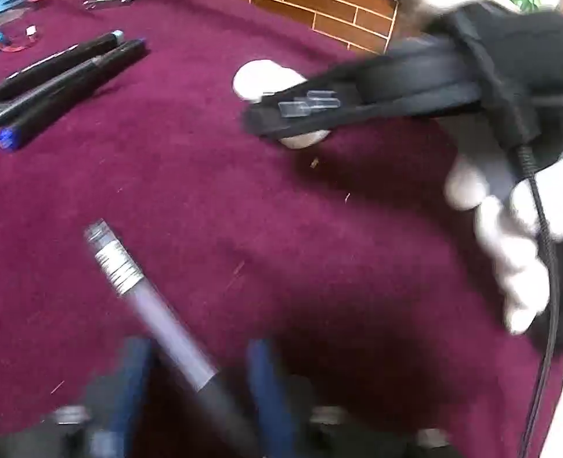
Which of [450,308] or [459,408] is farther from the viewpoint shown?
[450,308]

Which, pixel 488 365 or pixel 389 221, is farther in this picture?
pixel 389 221

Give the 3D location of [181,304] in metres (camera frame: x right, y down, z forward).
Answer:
(-0.038, 0.029, 0.132)

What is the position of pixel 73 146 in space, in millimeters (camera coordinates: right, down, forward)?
(-116, -50, 176)

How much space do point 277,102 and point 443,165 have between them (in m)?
0.158

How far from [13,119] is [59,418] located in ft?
0.642

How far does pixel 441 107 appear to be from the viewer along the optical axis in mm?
88

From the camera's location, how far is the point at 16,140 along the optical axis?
0.164 metres

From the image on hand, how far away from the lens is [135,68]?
0.785 feet

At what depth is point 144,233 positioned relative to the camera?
149 mm

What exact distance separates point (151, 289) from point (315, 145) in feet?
0.424

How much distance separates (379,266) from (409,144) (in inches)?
4.42

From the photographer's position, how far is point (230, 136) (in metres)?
0.202

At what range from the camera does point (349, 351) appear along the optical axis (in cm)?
13.5

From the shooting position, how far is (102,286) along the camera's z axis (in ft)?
0.423

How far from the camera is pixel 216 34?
29.7cm

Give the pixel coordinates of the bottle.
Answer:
(263, 80)

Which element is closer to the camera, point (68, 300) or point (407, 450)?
point (407, 450)
